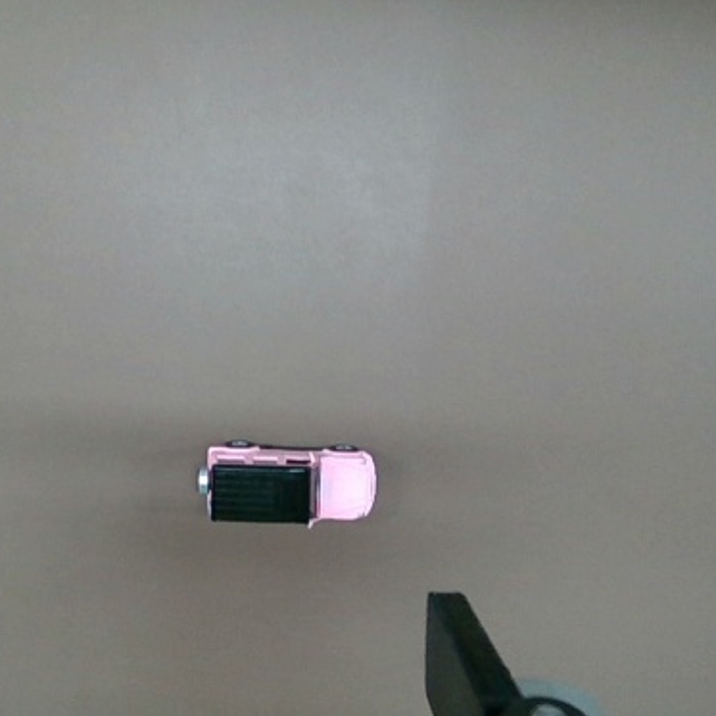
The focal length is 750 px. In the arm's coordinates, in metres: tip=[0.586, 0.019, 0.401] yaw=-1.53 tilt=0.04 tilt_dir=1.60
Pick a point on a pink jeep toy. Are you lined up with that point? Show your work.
Pink jeep toy: pixel (252, 482)
Going straight down, the gripper lands at: (264, 361)
Error right in the picture ≈ -0.007 m
Error up in the picture ≈ -0.080 m
Picture right, in the arm's axes = (cos(yaw), sin(yaw)) = (cos(-1.53), sin(-1.53)) = (0.041, -0.999)
Picture up, in the arm's axes = (-sin(yaw), cos(yaw)) = (0.999, 0.041)
Move = error right × picture right + error up × picture up = -0.007 × (0.041, -0.999) + (-0.080) × (0.999, 0.041) = (-0.080, 0.004) m
Goal = tip + move = (0.586, 0.019) + (-0.080, 0.004) = (0.506, 0.023) m
Length of the move = √((-0.080)² + 0.004²) = 0.080 m
Lined up (within 0.02 m)? 0.080 ≥ 0.02, so no
